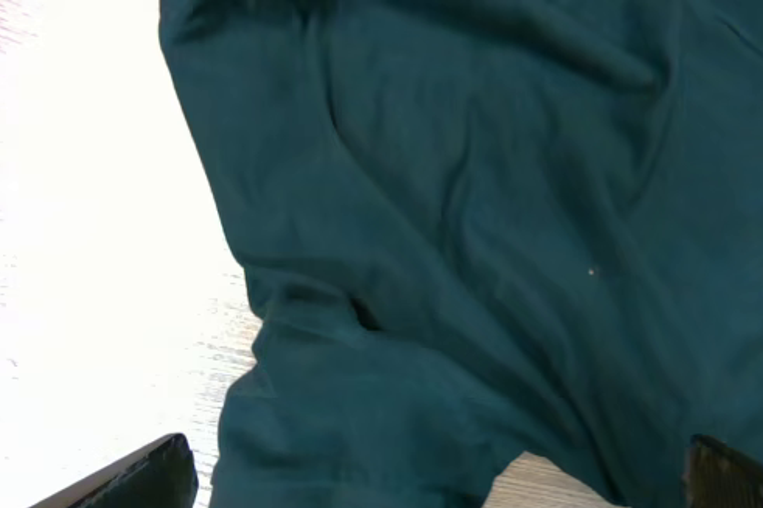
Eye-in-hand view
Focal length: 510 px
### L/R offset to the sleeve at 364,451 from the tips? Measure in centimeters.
4.3 cm left, more or less.

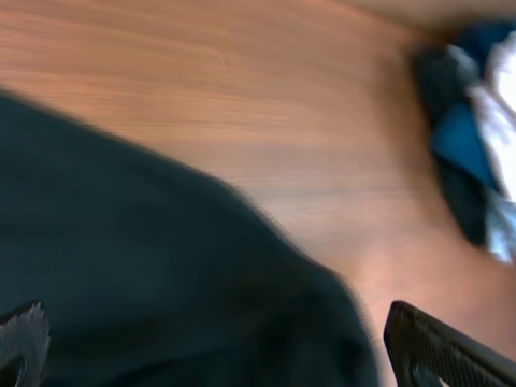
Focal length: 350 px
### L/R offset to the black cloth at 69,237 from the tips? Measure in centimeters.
8.9 cm left, more or less.

